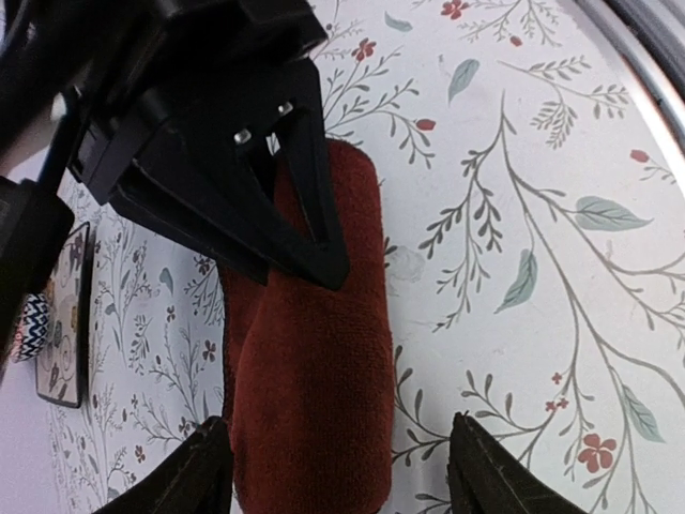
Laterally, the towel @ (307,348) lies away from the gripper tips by 10 millimetres left.
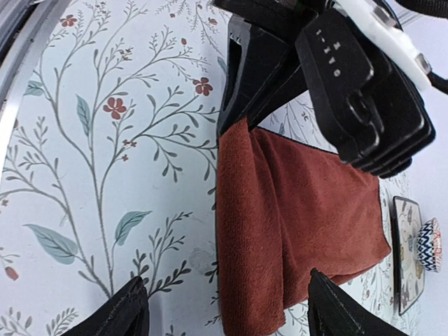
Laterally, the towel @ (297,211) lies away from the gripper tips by 60 millimetres right.
